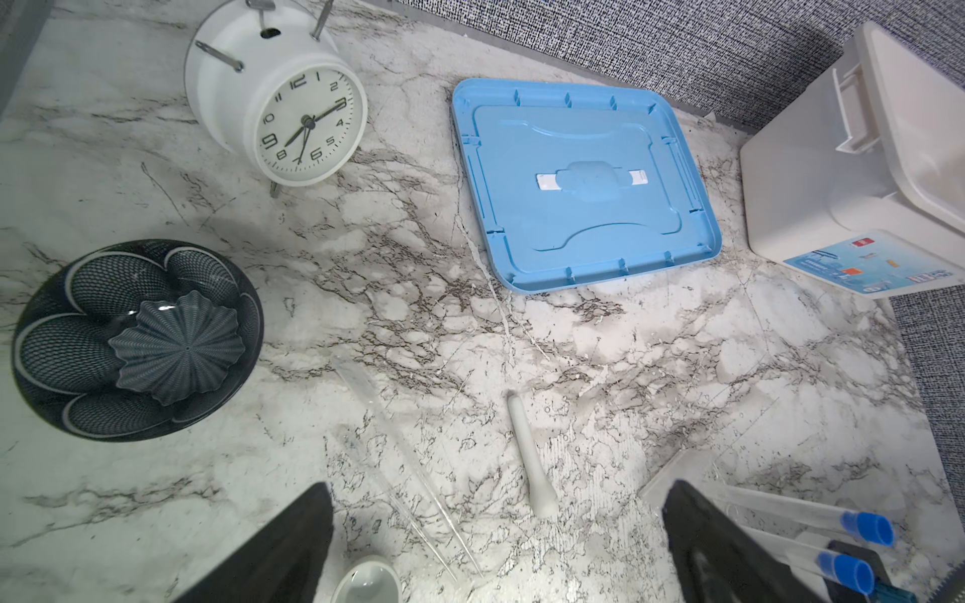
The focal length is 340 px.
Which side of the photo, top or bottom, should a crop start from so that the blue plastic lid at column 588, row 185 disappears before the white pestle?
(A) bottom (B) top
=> B
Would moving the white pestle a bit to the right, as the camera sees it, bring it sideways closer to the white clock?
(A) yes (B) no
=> B
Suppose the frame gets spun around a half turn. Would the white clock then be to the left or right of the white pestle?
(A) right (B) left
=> A
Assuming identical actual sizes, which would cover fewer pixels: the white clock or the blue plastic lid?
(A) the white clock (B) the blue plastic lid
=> B
